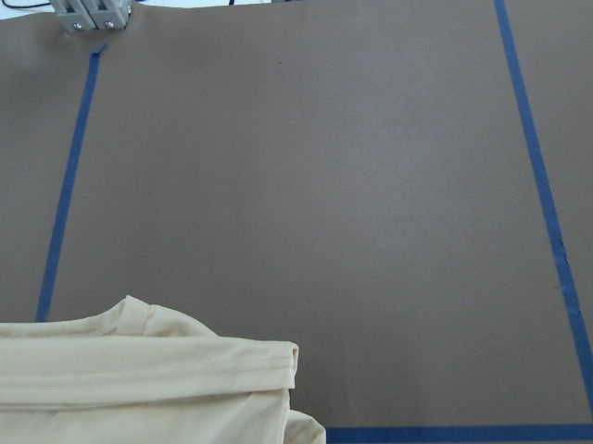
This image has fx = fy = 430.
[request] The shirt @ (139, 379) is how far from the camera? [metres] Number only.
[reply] 0.302
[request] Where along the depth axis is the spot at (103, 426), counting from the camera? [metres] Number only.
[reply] 0.290
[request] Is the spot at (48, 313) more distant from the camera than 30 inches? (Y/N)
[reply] N
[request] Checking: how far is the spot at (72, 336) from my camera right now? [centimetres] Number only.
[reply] 32.0
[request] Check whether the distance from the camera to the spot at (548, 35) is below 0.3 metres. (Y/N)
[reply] N
